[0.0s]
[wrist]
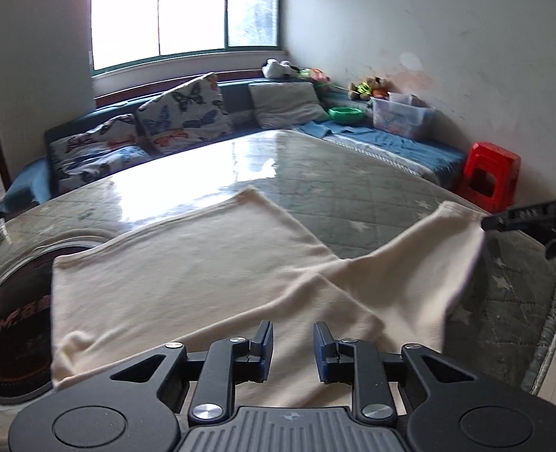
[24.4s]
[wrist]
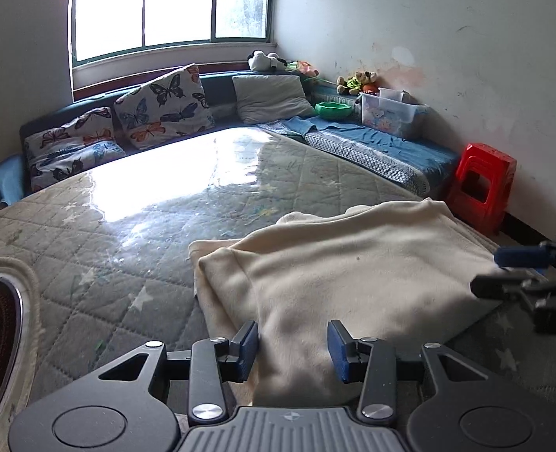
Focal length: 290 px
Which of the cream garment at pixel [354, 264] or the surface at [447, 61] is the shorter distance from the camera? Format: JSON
{"estimate": "cream garment at pixel [354, 264]"}
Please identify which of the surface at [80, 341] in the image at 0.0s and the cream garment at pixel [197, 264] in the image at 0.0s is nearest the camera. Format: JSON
{"estimate": "surface at [80, 341] in the image at 0.0s"}
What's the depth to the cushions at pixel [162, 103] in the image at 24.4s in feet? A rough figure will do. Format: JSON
{"estimate_ft": 6}
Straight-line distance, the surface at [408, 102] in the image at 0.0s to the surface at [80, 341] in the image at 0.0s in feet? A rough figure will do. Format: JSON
{"estimate_ft": 7}
